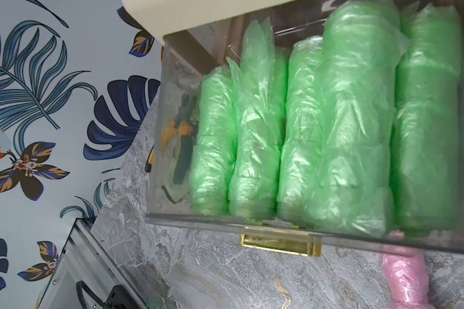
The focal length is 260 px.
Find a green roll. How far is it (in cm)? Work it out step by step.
Pixel: (428, 71)
Endpoints: (423, 233), (428, 5)
Span in pixels = √((428 − 423)² + (233 − 5)²) = 228 px
Real span ≈ 10.3 cm
Distance = focal length × real span ÷ span in pixels = 260 × 10.3 ÷ 228 = 11.7 cm
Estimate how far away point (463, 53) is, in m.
0.12
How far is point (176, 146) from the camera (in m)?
0.19
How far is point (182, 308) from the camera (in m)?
0.40
